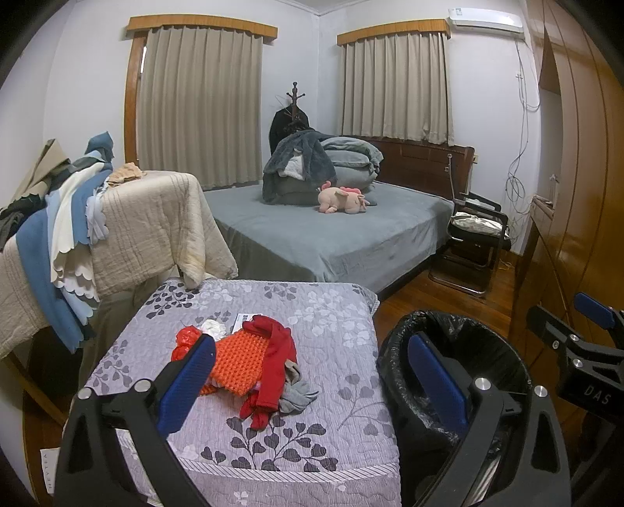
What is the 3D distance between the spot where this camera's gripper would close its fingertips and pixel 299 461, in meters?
0.26

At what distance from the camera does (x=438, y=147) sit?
2014mm

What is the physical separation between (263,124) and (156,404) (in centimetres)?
317.4

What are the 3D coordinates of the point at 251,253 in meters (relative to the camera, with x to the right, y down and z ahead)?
(-0.296, -0.062, 1.145)

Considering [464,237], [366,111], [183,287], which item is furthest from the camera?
[366,111]

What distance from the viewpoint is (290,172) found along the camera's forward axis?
1.49 meters

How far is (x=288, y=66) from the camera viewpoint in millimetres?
2353

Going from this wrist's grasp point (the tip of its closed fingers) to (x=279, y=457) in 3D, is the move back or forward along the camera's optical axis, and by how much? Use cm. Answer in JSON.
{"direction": "forward", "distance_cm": 11.5}

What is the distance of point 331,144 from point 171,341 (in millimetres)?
1556

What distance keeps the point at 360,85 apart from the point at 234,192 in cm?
207.6

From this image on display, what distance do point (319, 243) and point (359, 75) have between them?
268.8cm

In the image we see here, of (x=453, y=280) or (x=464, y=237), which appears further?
(x=453, y=280)

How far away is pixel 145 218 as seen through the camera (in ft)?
1.68

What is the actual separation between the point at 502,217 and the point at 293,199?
1433 mm

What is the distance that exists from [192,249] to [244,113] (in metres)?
2.49

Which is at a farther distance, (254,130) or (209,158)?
(254,130)

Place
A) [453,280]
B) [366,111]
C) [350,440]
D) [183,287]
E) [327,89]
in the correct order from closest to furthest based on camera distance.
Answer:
1. [350,440]
2. [183,287]
3. [453,280]
4. [366,111]
5. [327,89]

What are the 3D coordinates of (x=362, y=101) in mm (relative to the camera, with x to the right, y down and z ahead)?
(625, -2028, 2396)

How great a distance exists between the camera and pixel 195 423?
0.906 ft

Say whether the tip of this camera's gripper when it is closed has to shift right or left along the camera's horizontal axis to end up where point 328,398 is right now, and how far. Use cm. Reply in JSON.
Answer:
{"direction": "right", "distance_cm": 2.7}

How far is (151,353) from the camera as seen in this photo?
387 millimetres

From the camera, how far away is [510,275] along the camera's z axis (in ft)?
5.47

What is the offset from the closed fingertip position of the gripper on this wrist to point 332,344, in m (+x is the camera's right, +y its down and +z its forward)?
(0.041, 0.118, 0.316)

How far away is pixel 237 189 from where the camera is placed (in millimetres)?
2095

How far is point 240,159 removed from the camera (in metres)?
2.55

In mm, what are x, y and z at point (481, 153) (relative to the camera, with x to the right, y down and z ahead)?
(1693, -1125, 1735)

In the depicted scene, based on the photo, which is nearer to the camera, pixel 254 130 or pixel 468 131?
pixel 468 131
